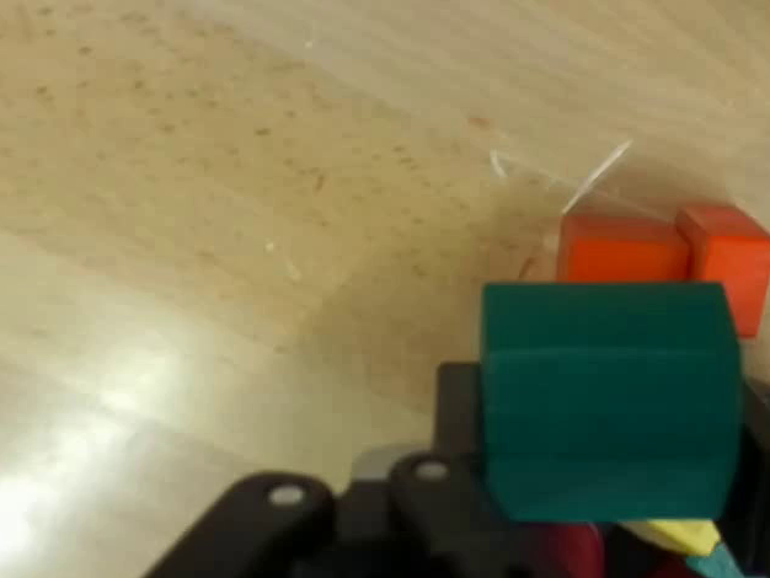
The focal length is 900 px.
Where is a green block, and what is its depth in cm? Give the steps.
Position in the image: (609, 402)
Endpoints: (481, 404), (742, 402)
Span in the image = √((742 - 481)² + (404 - 402)²) = 261 px
Actual span ≈ 4.3 cm
Depth = focal length × actual span / span in the image = 900 × 4.3 / 261 = 14.8 cm
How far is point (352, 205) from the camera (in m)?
0.273
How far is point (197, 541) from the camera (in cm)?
10.7
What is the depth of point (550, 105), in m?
0.258
